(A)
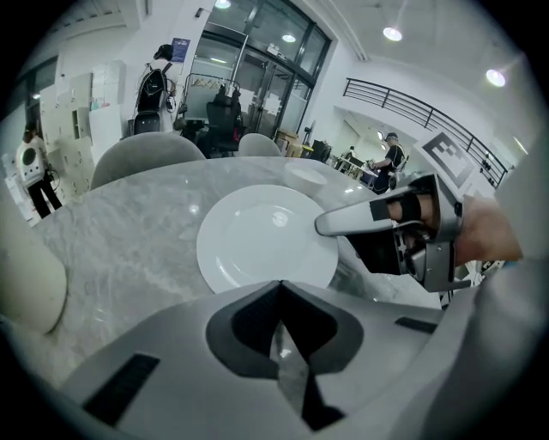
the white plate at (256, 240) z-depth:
14.3 cm.
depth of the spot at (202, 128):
218.0 cm.
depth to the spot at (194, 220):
14.8 cm.
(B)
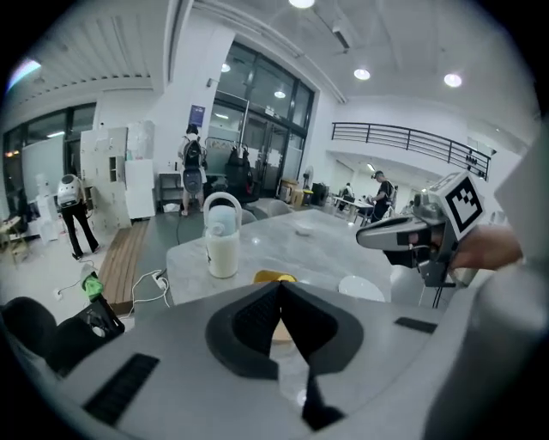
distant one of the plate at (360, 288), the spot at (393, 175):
The spot at (393, 175).
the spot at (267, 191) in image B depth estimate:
433.0 cm.
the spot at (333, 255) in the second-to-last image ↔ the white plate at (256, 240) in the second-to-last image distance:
8.9 cm.
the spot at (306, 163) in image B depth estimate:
445.1 cm.
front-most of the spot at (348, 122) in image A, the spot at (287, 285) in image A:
The spot at (287, 285) in image A.
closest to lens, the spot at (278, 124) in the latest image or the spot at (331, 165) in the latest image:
The spot at (278, 124) in the latest image.
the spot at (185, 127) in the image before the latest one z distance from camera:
187.4 cm.
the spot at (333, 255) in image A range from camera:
13.9 cm.
